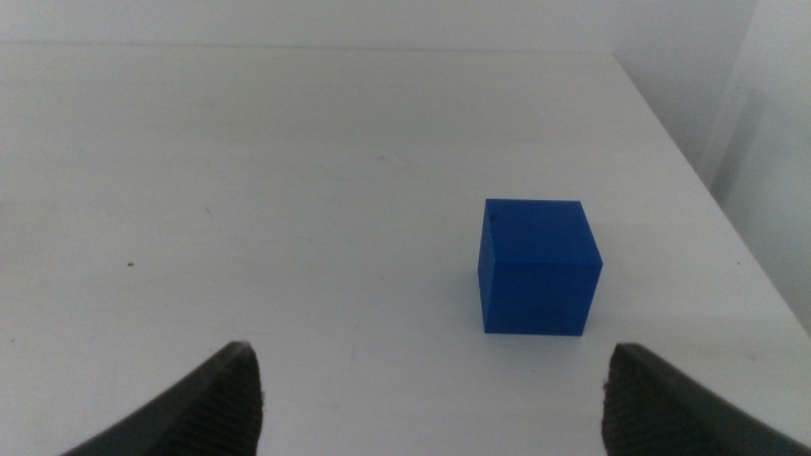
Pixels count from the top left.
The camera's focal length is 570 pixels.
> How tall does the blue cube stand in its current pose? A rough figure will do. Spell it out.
Two inches.
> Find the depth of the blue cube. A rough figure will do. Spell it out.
Eleven inches.
